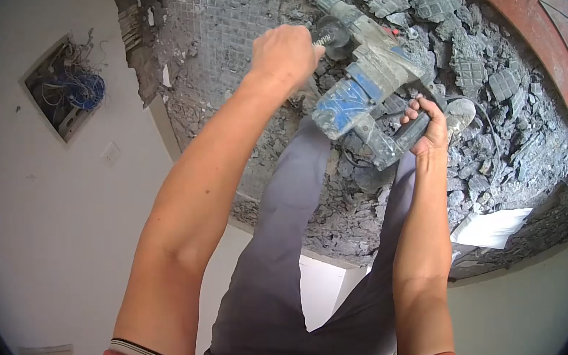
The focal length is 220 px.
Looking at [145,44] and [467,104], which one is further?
[145,44]

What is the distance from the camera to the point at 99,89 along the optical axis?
431mm

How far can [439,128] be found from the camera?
1.064ft

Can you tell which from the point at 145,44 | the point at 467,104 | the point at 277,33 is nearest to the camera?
the point at 277,33

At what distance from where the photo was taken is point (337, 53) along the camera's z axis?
1.554ft

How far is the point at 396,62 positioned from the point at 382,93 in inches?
2.69

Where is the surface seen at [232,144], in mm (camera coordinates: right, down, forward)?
(-52, -34, 219)

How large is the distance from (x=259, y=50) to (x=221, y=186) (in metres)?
0.176

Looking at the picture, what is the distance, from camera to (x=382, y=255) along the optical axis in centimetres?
44.7

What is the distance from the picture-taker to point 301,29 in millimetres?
237

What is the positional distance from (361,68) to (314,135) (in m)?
0.290

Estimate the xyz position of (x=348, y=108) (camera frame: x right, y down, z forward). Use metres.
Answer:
(0.118, -0.125, 0.377)

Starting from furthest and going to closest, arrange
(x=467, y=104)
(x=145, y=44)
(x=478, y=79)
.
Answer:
(x=145, y=44) → (x=467, y=104) → (x=478, y=79)

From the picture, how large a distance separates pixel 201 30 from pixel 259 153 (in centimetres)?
61.6

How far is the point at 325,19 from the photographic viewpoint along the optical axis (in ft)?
1.033

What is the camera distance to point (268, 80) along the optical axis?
0.749 feet

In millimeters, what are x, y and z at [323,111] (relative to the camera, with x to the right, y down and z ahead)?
(74, -120, 390)

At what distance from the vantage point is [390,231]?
0.462 m

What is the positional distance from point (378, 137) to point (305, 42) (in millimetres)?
238

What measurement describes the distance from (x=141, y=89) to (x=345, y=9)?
889 mm

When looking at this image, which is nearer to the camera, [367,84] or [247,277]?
[367,84]

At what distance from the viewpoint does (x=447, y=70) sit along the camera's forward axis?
394 mm
